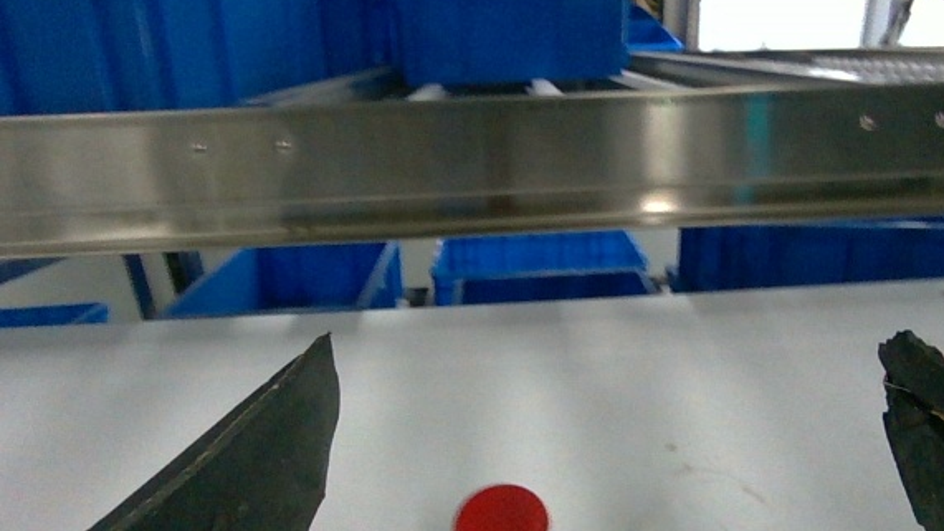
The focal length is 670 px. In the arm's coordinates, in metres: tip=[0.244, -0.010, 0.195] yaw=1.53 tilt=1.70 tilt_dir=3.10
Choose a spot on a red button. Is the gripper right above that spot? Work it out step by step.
Red button: at (501, 523)
Going straight down, the gripper lands: below the image
Gap right in the image ≈ -0.027 m
Gap up in the image ≈ 0.113 m
Image right, in the arm's axes = (cos(yaw), sin(yaw)) = (cos(1.53), sin(1.53)) = (0.041, 0.999)
Image up, in the arm's axes = (-sin(yaw), cos(yaw)) = (-0.999, 0.041)
Move = gap right * image right + gap up * image up = -0.027 * (0.041, 0.999) + 0.113 * (-0.999, 0.041) = (-0.114, -0.022) m
Goal = tip + move = (0.244, -0.010) + (-0.114, -0.022) = (0.130, -0.032) m
Distance to move = sqrt((-0.114)^2 + (-0.022)^2) = 0.116 m
Lined up (within 0.02 m)? 0.116 >= 0.02, so no
